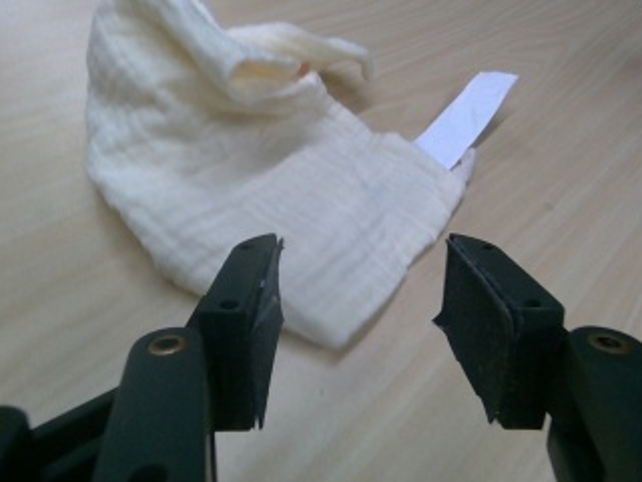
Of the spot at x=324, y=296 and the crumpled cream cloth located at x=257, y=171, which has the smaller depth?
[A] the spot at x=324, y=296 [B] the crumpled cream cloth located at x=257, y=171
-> [A]
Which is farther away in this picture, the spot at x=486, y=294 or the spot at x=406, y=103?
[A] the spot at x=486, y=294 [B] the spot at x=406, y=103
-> [B]
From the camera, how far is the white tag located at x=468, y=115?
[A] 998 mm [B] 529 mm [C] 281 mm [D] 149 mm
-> [C]
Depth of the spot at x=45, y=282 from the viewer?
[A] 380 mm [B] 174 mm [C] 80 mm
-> [B]
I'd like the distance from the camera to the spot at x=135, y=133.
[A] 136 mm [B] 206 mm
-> [B]
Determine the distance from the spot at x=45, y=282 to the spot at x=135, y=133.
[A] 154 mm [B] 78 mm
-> [B]
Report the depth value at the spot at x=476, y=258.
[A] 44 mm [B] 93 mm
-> [B]
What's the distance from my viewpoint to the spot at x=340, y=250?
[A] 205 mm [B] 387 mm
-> [A]
